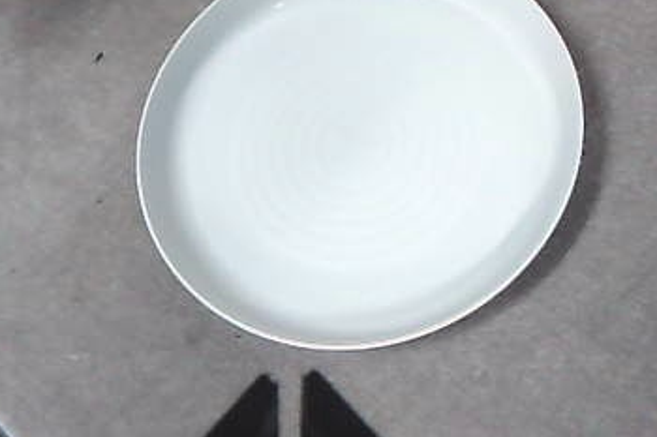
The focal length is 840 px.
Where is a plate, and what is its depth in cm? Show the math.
Pixel: (361, 141)
Edge pixels: (137, 144), (582, 144)
Span in the image = 582 - 137 = 445 px
True span: about 18.6 cm
Distance from the camera = focal length * true span / span in the image = 840 * 18.6 / 445 = 35.1 cm
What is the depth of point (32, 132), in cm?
41.3
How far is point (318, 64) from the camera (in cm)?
38.0
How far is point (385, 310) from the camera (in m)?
0.331
